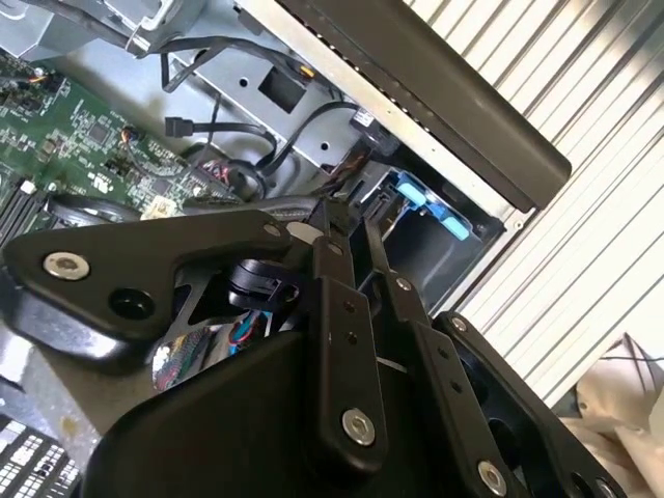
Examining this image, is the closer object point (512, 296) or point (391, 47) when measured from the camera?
point (391, 47)

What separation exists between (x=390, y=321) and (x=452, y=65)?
0.449ft

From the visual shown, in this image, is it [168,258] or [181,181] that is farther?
[181,181]

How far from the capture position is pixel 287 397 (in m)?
0.071

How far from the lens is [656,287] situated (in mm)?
434

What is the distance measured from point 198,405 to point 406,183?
0.546 ft

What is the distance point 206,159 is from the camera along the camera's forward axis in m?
0.327

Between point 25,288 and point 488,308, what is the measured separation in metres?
0.417

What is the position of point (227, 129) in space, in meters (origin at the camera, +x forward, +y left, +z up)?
(0.308, 0.077, 0.089)

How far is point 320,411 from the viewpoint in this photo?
63 millimetres

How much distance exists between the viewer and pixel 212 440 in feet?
0.192

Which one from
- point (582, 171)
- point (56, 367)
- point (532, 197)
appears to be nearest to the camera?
point (56, 367)

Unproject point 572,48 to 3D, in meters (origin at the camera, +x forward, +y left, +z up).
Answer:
(0.351, -0.209, 0.172)

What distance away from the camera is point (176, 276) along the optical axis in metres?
0.082

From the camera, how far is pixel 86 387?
6.2 cm

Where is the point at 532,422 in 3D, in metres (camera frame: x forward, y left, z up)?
(0.091, -0.045, -0.039)

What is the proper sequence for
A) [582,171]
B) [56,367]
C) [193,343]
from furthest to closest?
[582,171] → [193,343] → [56,367]

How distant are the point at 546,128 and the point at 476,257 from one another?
220 mm

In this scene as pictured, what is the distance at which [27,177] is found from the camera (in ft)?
1.032

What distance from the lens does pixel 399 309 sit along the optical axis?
0.360ft

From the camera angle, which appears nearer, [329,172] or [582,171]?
[329,172]

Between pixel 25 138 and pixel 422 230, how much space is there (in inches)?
12.15

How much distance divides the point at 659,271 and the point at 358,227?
0.434 metres
